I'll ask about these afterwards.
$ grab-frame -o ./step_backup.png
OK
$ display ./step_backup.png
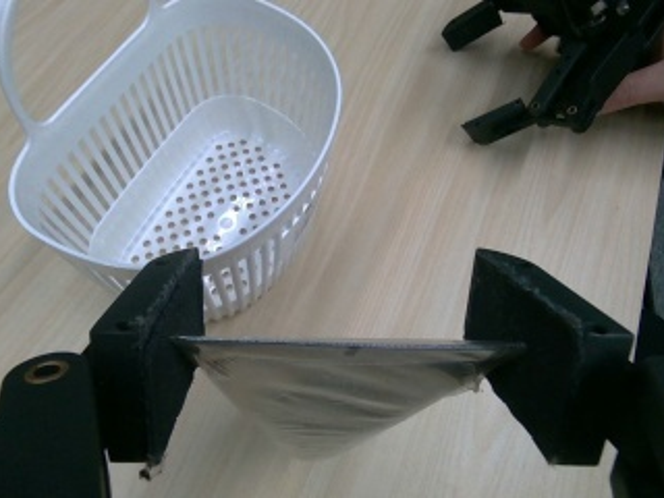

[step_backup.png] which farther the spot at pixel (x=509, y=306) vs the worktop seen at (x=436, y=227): the worktop seen at (x=436, y=227)
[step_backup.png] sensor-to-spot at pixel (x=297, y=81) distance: 25.1cm
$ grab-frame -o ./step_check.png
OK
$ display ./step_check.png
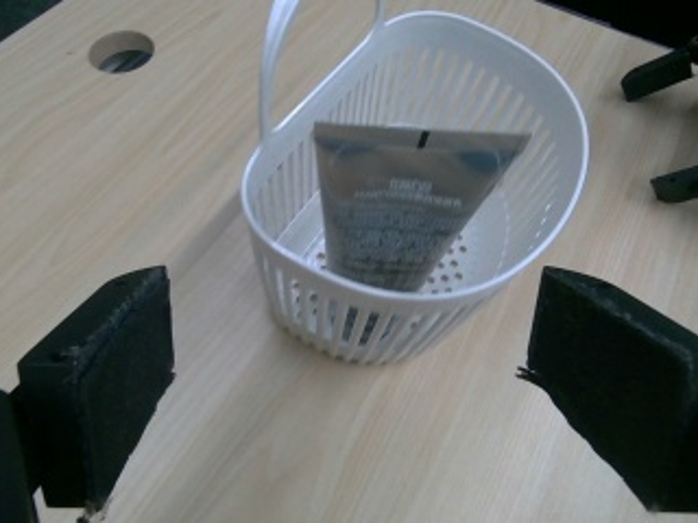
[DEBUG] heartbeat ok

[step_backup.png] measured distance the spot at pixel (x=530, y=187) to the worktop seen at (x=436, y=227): 7.6cm
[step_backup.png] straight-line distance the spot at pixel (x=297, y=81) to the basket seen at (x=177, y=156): 9.4cm
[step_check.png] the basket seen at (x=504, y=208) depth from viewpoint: 27.0cm
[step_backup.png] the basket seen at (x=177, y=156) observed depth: 28.4cm
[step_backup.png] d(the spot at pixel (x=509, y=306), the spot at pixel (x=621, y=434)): 2.7cm
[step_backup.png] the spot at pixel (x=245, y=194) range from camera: 29.3cm
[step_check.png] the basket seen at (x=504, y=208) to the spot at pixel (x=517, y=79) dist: 6.8cm
